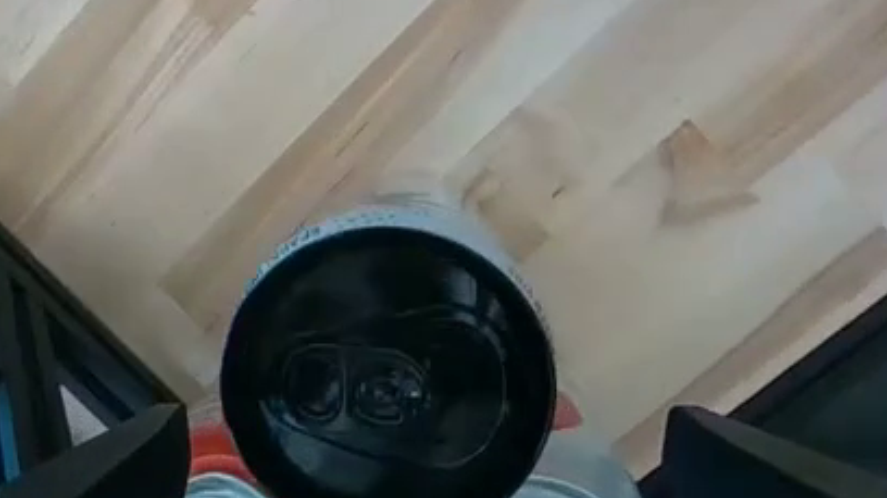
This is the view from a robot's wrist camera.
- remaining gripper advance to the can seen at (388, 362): 0.3 inches
